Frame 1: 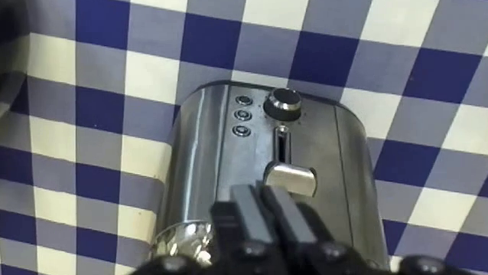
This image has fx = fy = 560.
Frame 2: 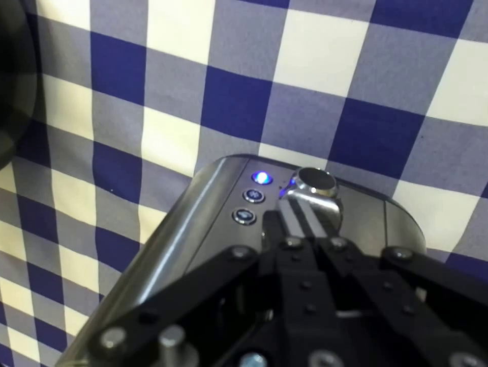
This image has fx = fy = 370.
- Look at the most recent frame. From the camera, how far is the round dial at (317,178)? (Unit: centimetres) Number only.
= 19.5
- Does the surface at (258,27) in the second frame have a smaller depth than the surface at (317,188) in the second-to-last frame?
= Yes.
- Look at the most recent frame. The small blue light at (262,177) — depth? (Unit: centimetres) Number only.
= 21.4
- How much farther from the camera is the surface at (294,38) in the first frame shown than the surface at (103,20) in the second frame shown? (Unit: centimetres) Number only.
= 20.0
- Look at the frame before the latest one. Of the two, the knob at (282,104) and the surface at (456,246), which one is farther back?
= surface at (456,246)
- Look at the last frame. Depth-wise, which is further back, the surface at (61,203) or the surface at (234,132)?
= surface at (61,203)
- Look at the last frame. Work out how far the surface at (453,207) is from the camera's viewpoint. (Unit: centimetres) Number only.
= 23.5
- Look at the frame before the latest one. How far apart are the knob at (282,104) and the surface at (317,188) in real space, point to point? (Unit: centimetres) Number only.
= 7.5
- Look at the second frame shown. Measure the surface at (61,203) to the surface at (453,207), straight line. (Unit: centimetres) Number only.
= 30.7
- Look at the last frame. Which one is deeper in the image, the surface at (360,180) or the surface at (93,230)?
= surface at (93,230)
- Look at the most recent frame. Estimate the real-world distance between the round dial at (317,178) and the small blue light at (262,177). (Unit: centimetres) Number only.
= 3.3
